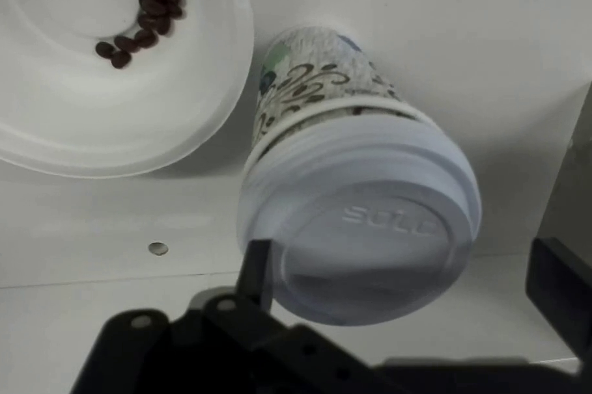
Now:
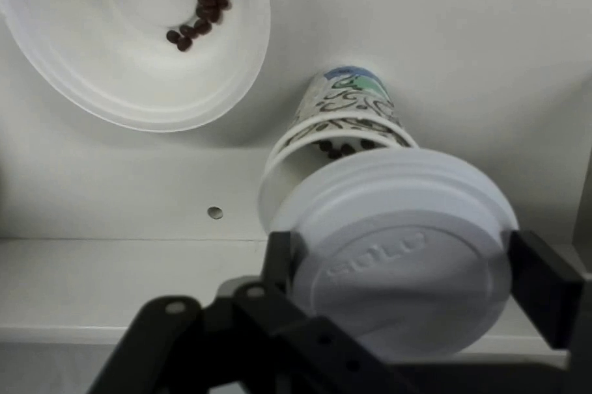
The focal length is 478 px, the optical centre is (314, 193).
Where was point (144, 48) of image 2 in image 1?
[64, 65]
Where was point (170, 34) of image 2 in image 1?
[100, 47]
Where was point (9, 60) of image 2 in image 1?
out of view
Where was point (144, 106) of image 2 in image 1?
[75, 145]
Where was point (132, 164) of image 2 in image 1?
[49, 200]
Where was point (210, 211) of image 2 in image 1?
[152, 247]
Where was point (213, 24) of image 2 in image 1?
[160, 36]
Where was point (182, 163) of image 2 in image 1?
[116, 197]
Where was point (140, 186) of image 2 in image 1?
[60, 225]
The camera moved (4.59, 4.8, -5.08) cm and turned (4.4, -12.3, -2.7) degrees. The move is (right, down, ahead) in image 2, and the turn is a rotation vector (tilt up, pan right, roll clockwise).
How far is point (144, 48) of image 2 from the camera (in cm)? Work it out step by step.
Match in image 1: (64, 65)
Lens distortion: small
Corrected for the turn = (64, 65) rotated by (-4.4, 12.3, 2.7) degrees = (191, 104)
Shift in y = 104 − 48 = 56 px
Pixels from centre = 104 − 193 = -89 px
Depth = (focal length × move down − pixels from centre × move ahead) ÷ shift = (478 × 4.8 − (-89) × (-5.08)) ÷ 56 = (2294.4 − 452.12) ÷ 56 = 1842.28 ÷ 56 = 32.9 cm
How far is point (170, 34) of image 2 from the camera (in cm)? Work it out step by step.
Match in image 1: (100, 47)
Lens distortion: small
Corrected for the turn = (100, 47) rotated by (-4.4, 12.3, 2.7) degrees = (222, 88)
Shift in y = 88 − 34 = 54 px
Pixels from centre = 88 − 193 = -105 px
Depth = (focal length × move down − pixels from centre × move ahead) ÷ shift = (478 × 4.8 − (-105) × (-5.08)) ÷ 54 = (2294.4 − 533.4) ÷ 54 = 1761 ÷ 54 = 32.6 cm
